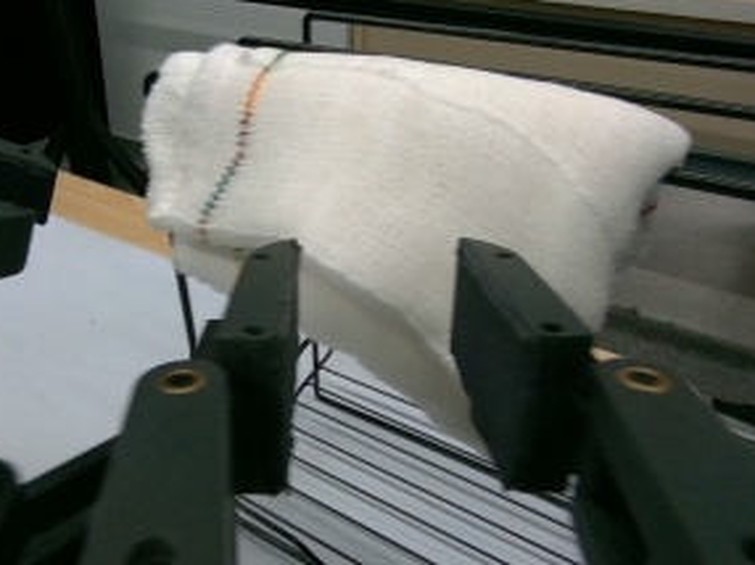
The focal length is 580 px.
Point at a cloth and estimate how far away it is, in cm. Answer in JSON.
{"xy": [370, 157], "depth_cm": 15.5}
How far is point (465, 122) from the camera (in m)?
0.15
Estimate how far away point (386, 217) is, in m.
0.15
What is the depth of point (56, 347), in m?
0.45
